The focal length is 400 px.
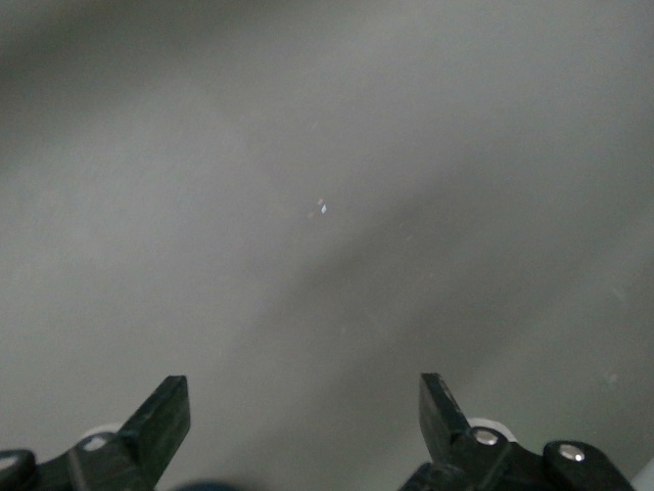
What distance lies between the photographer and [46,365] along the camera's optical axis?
45.2cm

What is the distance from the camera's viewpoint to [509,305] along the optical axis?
60.6cm

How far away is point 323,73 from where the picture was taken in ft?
1.62

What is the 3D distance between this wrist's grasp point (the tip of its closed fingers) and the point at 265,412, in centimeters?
40.1

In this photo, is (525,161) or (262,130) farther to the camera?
(525,161)

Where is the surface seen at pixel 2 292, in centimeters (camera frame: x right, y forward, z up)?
(-36.1, 43.2, -4.6)

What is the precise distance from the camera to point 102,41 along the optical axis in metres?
0.43

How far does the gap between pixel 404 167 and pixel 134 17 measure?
1.189 ft

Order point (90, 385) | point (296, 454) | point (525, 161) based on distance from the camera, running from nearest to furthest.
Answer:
point (90, 385) → point (296, 454) → point (525, 161)

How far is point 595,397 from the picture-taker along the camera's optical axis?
67.3cm

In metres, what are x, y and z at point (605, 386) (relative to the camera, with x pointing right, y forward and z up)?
(0.473, 0.675, -0.235)

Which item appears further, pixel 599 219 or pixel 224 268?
pixel 599 219

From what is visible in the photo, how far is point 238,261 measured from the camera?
1.622ft

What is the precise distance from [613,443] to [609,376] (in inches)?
4.97

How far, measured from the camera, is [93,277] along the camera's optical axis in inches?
17.85

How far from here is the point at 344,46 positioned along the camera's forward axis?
496 millimetres

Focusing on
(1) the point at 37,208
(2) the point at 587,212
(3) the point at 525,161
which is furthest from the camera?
(2) the point at 587,212

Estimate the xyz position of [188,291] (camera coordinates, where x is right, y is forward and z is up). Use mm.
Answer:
(-173, 483, -50)

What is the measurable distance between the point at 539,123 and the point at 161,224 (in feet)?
1.78

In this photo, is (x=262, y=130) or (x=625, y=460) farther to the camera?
(x=625, y=460)

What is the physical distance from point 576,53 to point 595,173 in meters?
0.18

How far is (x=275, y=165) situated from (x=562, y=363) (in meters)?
0.56

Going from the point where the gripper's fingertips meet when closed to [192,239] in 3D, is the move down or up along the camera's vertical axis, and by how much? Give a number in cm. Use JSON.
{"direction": "up", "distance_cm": 7.4}

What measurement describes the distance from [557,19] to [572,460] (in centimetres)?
66.7

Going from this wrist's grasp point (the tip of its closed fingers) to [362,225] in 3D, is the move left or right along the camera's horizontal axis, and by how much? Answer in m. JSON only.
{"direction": "right", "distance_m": 0.053}

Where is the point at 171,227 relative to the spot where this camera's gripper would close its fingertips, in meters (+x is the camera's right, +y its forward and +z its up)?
(-0.179, 0.305, 0.089)

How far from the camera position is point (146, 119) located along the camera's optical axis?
448 millimetres
